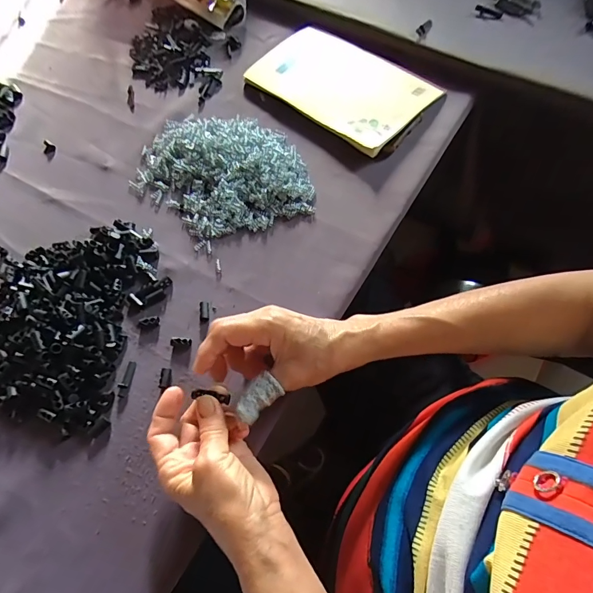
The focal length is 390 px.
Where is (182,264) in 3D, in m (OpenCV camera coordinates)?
(-0.117, -0.030, 0.414)

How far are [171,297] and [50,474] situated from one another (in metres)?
0.186

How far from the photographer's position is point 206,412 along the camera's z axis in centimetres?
28.8

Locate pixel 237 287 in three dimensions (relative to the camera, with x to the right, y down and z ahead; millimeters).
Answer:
(-58, -7, 395)

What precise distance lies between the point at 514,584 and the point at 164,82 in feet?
2.048

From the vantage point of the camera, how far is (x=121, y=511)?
1.006 feet

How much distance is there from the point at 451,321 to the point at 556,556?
0.180 metres

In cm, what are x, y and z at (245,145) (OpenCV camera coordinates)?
(-5.5, -16.4, 45.8)

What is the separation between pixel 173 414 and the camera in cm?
30.3

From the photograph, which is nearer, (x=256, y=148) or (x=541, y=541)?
(x=541, y=541)

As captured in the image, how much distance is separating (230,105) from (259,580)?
50.8cm

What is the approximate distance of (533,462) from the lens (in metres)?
0.218

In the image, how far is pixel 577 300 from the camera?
311mm

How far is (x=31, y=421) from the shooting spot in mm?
344

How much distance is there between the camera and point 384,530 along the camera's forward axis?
27.5cm

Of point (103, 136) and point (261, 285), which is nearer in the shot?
point (261, 285)

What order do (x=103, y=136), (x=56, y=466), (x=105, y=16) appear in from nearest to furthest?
1. (x=56, y=466)
2. (x=103, y=136)
3. (x=105, y=16)

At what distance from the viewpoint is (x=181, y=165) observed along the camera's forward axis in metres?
0.464

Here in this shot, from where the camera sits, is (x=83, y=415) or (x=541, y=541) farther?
(x=83, y=415)

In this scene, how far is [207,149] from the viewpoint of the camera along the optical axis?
45.8 cm

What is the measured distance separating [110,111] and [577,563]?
627 mm

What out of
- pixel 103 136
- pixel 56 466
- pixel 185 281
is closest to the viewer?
pixel 56 466

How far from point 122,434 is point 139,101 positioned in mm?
422
